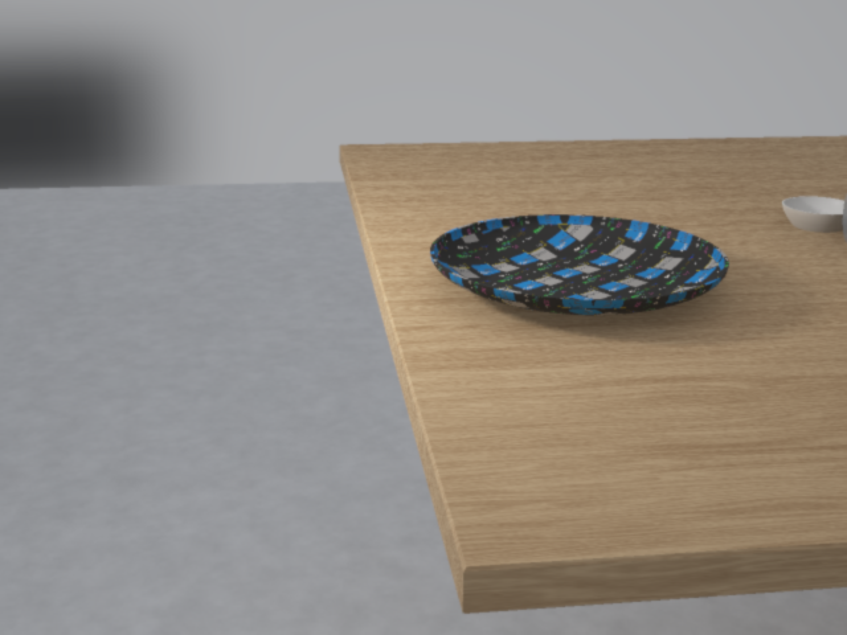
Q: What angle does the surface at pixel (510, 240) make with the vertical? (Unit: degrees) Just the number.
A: 63
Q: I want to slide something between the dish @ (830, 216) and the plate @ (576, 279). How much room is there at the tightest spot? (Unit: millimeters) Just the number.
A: 198
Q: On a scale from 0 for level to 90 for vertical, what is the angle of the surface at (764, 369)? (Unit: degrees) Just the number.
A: 0
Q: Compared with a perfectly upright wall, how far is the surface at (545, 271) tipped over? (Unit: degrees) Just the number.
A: 90
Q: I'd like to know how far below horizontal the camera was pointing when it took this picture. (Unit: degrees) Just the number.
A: 20
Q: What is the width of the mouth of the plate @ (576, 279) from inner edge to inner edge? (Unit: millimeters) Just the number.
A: 269
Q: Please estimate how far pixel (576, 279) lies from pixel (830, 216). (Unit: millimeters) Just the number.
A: 346
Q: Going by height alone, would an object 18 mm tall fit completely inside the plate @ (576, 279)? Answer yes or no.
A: Yes.
